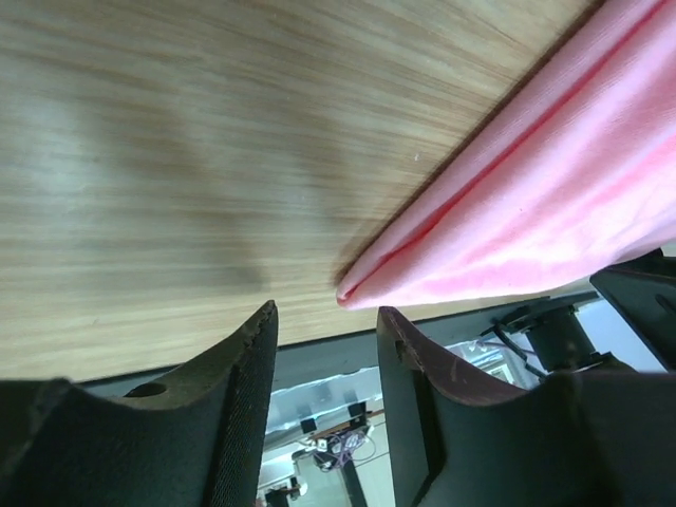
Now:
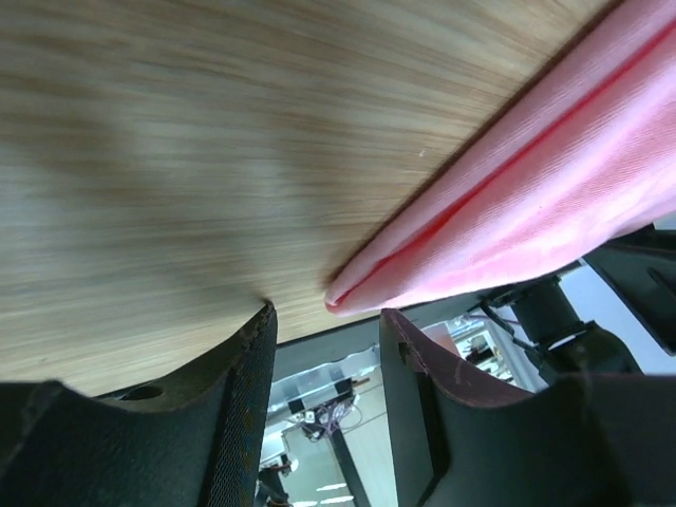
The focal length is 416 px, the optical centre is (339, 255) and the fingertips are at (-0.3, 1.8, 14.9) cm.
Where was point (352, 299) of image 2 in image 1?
[359, 294]
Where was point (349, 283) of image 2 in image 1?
[357, 277]
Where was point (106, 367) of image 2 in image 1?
[142, 339]
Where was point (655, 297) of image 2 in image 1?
[663, 323]
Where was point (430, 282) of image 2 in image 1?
[430, 280]
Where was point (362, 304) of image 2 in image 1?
[369, 301]
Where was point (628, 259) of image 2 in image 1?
[637, 285]
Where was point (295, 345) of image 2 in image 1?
[307, 348]
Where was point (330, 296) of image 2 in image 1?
[341, 290]
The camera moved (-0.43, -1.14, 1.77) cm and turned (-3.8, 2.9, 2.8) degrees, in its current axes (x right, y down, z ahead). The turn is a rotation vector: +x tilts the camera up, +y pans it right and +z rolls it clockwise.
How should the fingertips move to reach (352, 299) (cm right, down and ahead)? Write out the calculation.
Match in image 1: (359, 294)
Lens distortion: small
Without the rotation = (359, 294) rotated by (3.8, -2.9, -2.8) degrees = (339, 266)
Parallax in y = 266 - 299 = -33 px
Pixels from centre = 266 - 255 = 11 px
Depth = (focal length * move down - pixels from centre * move ahead) / parallax = (416 * (-1.14) - 11 * 1.77) / (-33) = (-474.24 - 19.47) / (-33) = -493.71 / (-33) = 15.0 cm
Right of the camera = (x - centre x) * depth / focal length = (352 - 339) * 15.0 / 416 = 0.5 cm
Down from the camera = (y - centre y) * depth / focal length = (299 - 255) * 15.0 / 416 = 1.6 cm
Offset = (right, down, depth) - fingertips = (0.5, 1.6, 15.0) - (-0.3, 1.8, 14.9) = (0.8, -0.2, 0.1) cm
Between the fingers? yes
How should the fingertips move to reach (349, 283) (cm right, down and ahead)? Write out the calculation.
Match in image 1: (357, 277)
Lens distortion: small
Without the rotation = (357, 277) rotated by (3.8, -2.9, -2.8) degrees = (336, 249)
Parallax in y = 249 - 283 = -34 px
Pixels from centre = 249 - 255 = -6 px
Depth = (focal length * move down - pixels from centre * move ahead) / parallax = (416 * (-1.14) - (-6) * 1.77) / (-34) = (-474.24 - (-10.62)) / (-34) = -463.62 / (-34) = 13.6 cm
Right of the camera = (x - centre x) * depth / focal length = (349 - 339) * 13.6 / 416 = 0.3 cm
Down from the camera = (y - centre y) * depth / focal length = (283 - 255) * 13.6 / 416 = 0.9 cm
Offset = (right, down, depth) - fingertips = (0.3, 0.9, 13.6) - (-0.3, 1.8, 14.9) = (0.6, -0.9, -1.3) cm
Between the fingers? maybe
